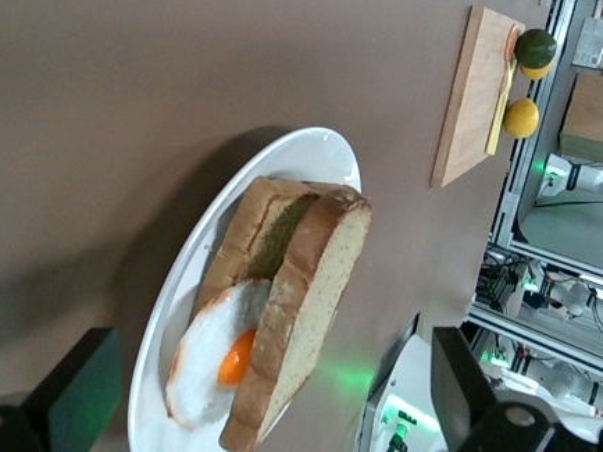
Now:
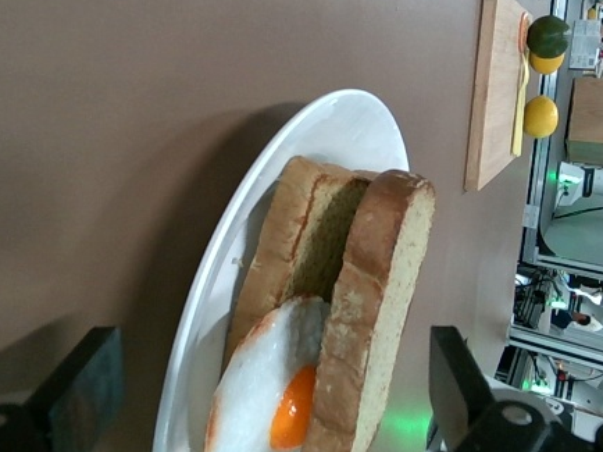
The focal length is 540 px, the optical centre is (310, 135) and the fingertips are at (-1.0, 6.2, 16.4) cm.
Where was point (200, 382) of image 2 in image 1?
[172, 331]
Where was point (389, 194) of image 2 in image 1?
[325, 213]
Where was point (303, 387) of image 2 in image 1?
[246, 344]
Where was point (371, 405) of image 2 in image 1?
[297, 362]
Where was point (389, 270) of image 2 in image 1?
[316, 270]
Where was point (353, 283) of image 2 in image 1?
[288, 276]
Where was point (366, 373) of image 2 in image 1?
[289, 340]
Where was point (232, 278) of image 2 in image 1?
[203, 259]
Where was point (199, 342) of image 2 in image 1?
[173, 304]
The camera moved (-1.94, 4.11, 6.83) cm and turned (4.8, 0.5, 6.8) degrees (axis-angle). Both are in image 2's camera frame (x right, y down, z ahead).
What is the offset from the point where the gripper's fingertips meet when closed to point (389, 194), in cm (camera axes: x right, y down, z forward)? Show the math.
In image 1: (325, 213)
Lens distortion: small
Without the rotation = (325, 213) rotated by (-4.8, -0.5, -6.8) degrees = (332, 258)
Disparity in y = 258 - 194 = 64 px
Pixels from centre = 258 - 135 = 123 px
Depth = (focal length * move down - pixels from centre * move ahead) / disparity = (540 * 4.11 - 123 * 6.83) / 64 = (2219.4 - 840.09) / 64 = 1379.31 / 64 = 21.6 cm
Right of the camera = (x - centre x) * depth / focal length = (389 - 310) * 21.6 / 540 = 3.2 cm
Down from the camera = (y - centre y) * depth / focal length = (194 - 135) * 21.6 / 540 = 2.4 cm
From the fingertips = (right, down, depth) - fingertips = (3.2, 2.4, 21.6) - (-1.0, 6.2, 16.4) = (4.2, -3.8, 5.2) cm
Between the fingers? no
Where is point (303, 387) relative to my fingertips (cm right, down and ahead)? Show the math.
In image 1: (246, 344)
Lens distortion: small
Without the rotation = (246, 344) rotated by (-4.8, -0.5, -6.8) degrees = (268, 405)
Disparity in x = 268 - 303 = -35 px
Pixels from centre = 268 - 310 = -42 px
Depth = (focal length * move right - pixels from centre * move ahead) / disparity = (540 * (-1.94) - (-42) * 6.83) / (-35) = (-1047.6 - (-286.86)) / (-35) = -760.74 / (-35) = 21.7 cm
Right of the camera = (x - centre x) * depth / focal length = (303 - 310) * 21.7 / 540 = -0.3 cm
Down from the camera = (y - centre y) * depth / focal length = (387 - 135) * 21.7 / 540 = 10.1 cm
From the fingertips = (right, down, depth) - fingertips = (-0.3, 10.1, 21.7) - (-1.0, 6.2, 16.4) = (0.7, 3.9, 5.3) cm
Between the fingers? no
